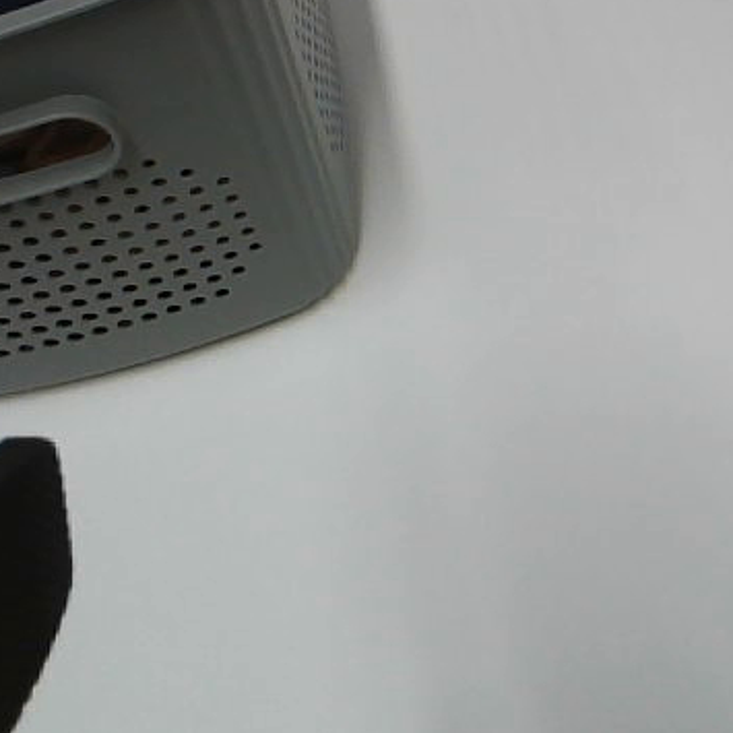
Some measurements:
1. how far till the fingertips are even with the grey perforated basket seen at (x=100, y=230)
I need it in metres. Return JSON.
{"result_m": 0.252}
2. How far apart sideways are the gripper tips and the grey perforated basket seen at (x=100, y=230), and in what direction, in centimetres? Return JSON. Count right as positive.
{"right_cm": -12.3}
